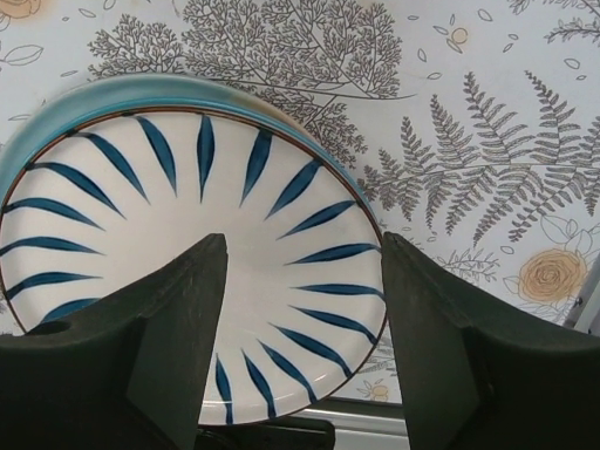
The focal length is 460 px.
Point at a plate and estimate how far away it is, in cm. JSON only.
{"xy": [123, 191], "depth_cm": 22.5}
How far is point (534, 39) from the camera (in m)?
0.220
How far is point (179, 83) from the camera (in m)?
0.209
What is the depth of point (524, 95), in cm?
23.2
